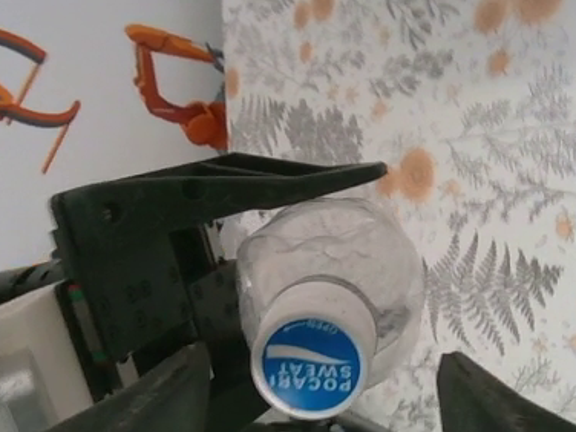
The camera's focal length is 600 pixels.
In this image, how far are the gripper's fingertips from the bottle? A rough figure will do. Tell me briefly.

My estimate: 0.02 metres.

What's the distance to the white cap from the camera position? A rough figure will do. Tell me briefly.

It's about 0.14 metres away.

